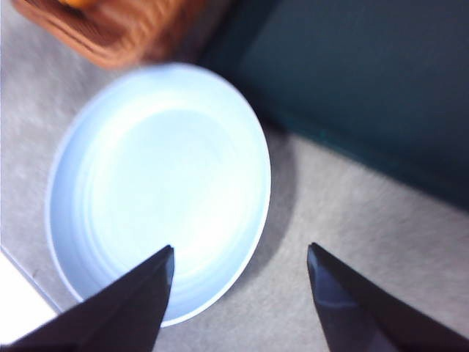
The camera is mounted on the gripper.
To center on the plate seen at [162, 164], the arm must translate left.
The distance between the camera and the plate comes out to 27.8 cm.
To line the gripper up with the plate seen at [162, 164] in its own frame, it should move 6.6 cm to the left and 2.0 cm down.
